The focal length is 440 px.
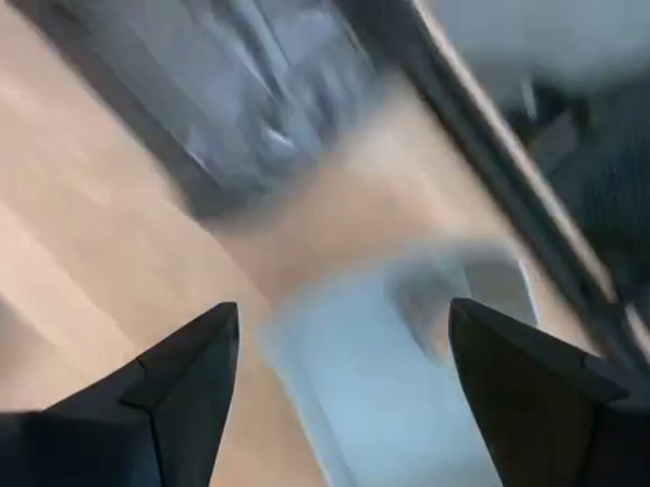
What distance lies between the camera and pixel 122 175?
0.882 feet

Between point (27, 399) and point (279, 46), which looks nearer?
point (279, 46)

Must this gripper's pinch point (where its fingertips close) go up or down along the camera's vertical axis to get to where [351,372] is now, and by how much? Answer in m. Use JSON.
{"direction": "down", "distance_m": 0.072}

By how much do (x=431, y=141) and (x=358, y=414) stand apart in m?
0.195

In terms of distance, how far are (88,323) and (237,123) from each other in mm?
170

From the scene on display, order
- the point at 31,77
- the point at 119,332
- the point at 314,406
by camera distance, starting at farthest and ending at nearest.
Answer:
the point at 314,406, the point at 119,332, the point at 31,77

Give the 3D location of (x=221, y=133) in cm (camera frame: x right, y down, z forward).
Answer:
(-6.4, -6.8, 26.6)

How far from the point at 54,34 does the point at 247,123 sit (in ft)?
0.410

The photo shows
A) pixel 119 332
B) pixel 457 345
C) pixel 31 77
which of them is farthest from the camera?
pixel 119 332

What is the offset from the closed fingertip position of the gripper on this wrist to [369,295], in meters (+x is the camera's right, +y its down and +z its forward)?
(0.025, 0.016, 0.186)

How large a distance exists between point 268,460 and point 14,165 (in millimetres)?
268

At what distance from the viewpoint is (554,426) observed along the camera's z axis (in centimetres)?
6.8

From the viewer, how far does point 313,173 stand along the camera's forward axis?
0.277 m

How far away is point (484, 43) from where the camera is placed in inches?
10.47

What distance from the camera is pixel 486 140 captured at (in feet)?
0.866

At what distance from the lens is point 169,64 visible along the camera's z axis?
25.5cm

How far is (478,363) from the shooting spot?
8.9 cm

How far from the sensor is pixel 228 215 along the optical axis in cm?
27.9

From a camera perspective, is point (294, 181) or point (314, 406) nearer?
point (294, 181)

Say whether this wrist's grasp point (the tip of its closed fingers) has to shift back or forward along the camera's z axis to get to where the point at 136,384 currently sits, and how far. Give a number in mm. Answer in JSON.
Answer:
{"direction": "back", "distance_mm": 47}

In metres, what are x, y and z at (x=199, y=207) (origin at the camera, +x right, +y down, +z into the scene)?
(-0.081, -0.023, 0.277)

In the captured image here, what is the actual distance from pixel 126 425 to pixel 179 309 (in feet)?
0.827

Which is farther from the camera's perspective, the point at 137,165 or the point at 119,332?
the point at 119,332

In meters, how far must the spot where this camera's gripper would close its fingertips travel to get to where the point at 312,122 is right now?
0.185

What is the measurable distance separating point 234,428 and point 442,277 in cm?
18.2

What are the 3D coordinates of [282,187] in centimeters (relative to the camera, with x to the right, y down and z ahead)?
(-2.8, -3.6, 27.7)

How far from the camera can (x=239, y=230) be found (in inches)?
11.10
